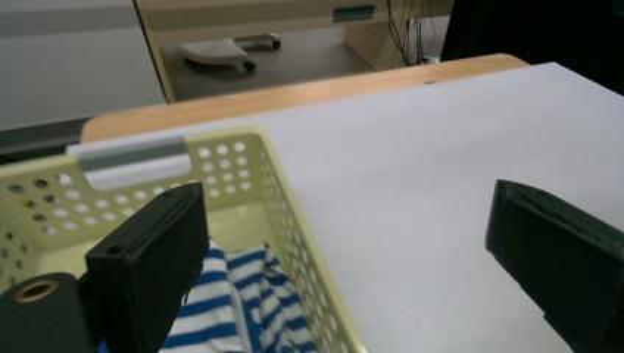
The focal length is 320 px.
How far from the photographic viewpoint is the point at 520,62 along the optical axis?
64.4 cm

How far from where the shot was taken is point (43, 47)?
1.08m

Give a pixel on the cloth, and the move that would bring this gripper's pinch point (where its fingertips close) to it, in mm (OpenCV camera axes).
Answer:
[227,293], offset (-68, 73, 106)

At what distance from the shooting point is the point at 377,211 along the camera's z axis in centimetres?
32.3

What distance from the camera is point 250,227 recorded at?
0.985 feet

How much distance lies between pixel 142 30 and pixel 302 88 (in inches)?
38.45

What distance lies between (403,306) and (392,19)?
1634mm

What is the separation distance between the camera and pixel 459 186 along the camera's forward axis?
1.156ft

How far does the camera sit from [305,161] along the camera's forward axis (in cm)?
37.4

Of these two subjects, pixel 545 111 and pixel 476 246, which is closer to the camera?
pixel 476 246

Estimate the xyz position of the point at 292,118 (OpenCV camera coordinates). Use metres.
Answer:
(-0.028, -0.079, 0.435)

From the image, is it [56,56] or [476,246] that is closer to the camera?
[476,246]

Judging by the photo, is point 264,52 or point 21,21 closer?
point 21,21

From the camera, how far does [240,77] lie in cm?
173.7

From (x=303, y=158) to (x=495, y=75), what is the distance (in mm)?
399

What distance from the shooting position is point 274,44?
1960 millimetres

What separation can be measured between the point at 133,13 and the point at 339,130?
1.11 meters

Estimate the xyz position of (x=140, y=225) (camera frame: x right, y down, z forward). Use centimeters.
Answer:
(-3.6, 1.0, 6.7)

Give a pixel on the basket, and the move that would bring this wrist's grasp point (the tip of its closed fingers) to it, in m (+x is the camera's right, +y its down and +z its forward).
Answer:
(243, 158), offset (-0.073, -0.025, 0.182)
